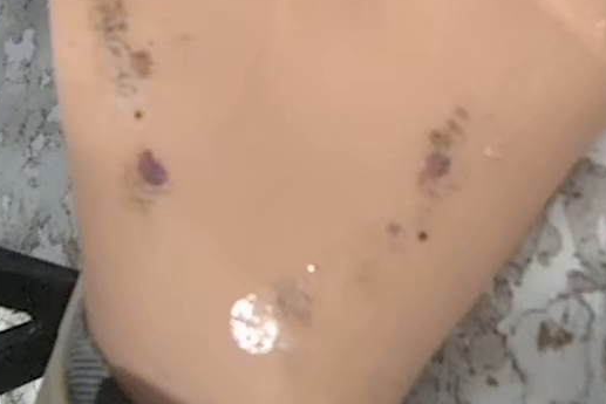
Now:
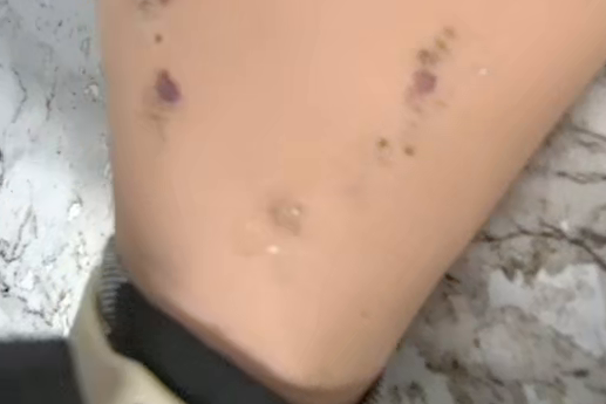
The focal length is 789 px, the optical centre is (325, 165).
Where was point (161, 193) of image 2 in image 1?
moved
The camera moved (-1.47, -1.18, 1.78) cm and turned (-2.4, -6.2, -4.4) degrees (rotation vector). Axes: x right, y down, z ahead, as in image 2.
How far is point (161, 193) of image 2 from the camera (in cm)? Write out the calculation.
In image 1: it moved, so can't triangulate
Estimated depth ≈ 11.3 cm
